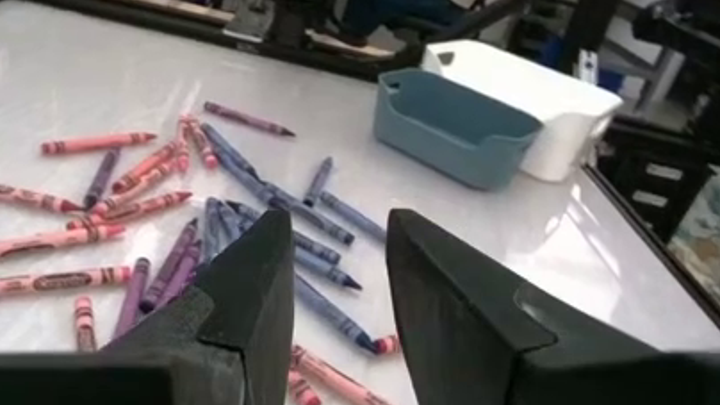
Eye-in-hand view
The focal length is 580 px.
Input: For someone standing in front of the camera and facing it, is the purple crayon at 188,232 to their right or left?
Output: right
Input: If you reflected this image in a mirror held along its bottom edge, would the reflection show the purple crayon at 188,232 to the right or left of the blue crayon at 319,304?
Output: left
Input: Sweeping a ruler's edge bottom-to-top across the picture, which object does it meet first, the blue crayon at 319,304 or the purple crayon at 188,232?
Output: the blue crayon
